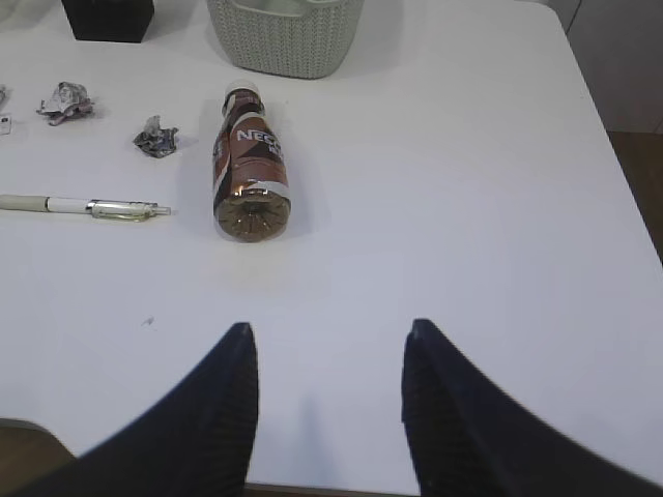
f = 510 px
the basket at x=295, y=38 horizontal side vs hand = left
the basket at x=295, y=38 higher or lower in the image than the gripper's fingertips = higher
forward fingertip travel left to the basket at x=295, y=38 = 43 cm
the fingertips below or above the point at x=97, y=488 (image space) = above
